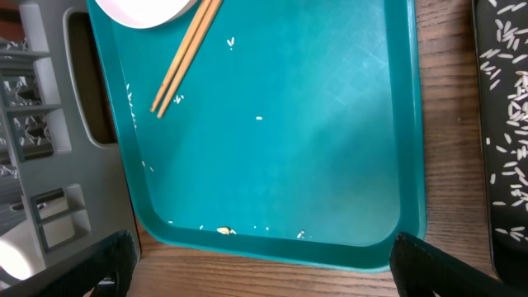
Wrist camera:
- If the end effector wanted to touch the bowl at (x=138, y=13), how should it shift along each of its own axes?
A: 5 inches right, 3 inches up and 9 inches forward
B: 5 inches left, 3 inches up and 9 inches forward
C: 5 inches left, 3 inches down and 9 inches forward
D: 5 inches right, 3 inches down and 9 inches forward
- B
- How much further along its pointing direction must the tool tip go to reach the level of the teal tray at (x=312, y=169)?
A: 9 inches
B: 5 inches
C: 18 inches
- B
- If the gripper were to line up with the teal tray at (x=312, y=169), would it shift left or right?
A: left
B: right
- B
